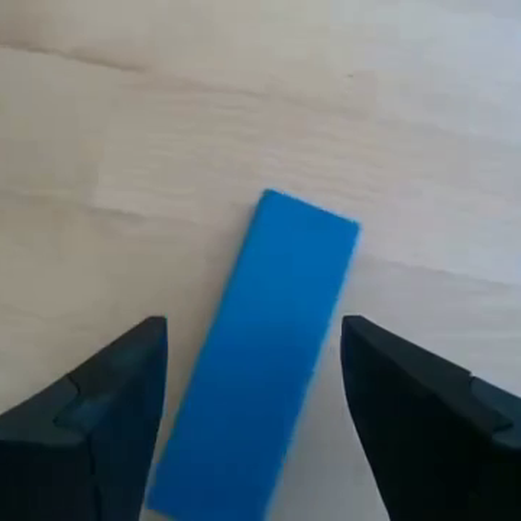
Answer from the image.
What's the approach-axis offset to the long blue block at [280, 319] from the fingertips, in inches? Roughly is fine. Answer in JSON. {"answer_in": 1}
